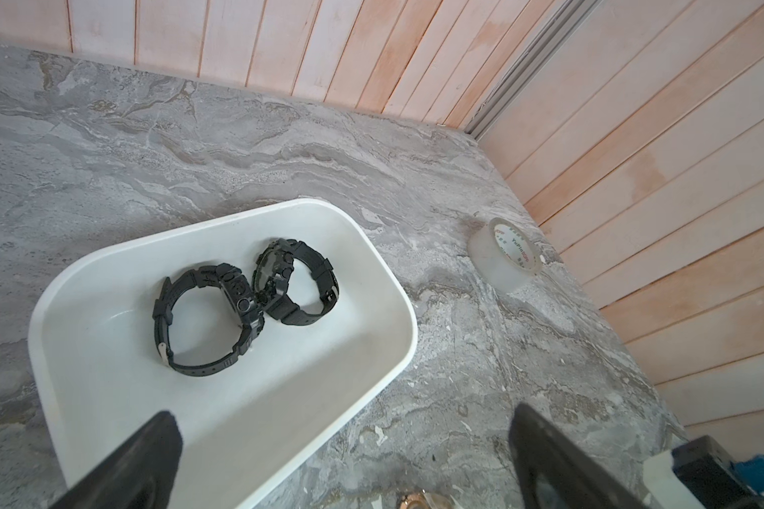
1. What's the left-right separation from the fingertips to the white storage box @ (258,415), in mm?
64 mm left.
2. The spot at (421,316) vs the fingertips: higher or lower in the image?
Higher.
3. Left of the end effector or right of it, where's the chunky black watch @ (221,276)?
Left.
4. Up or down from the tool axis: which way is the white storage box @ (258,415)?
Down.
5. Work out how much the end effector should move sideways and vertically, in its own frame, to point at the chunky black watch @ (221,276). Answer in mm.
92 mm left, 53 mm down.
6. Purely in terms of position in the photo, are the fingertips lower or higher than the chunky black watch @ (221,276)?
Lower.
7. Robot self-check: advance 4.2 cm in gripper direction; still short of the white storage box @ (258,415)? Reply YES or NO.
YES.
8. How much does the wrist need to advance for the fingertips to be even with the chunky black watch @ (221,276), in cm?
14.8 cm.
